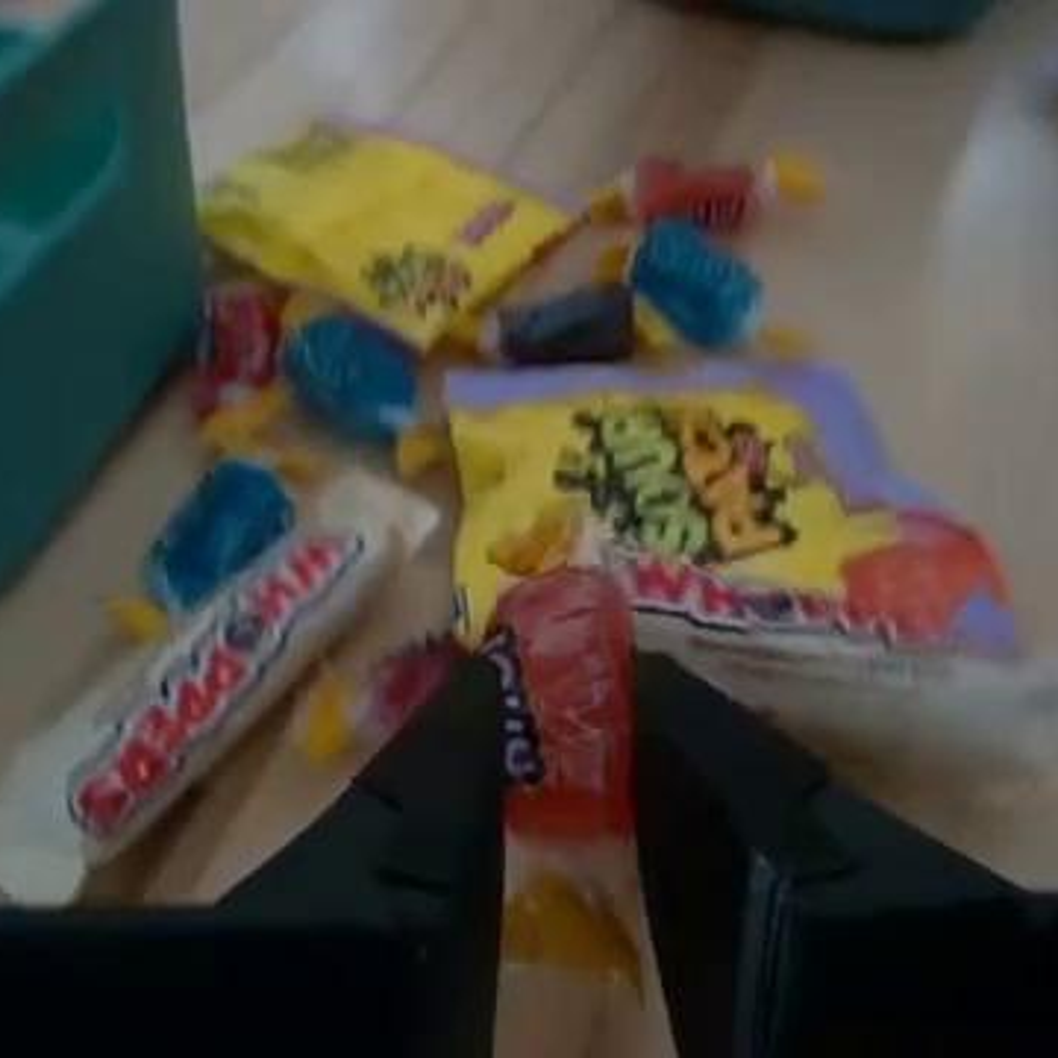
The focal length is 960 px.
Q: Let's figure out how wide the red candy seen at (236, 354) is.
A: about 1.7 centimetres
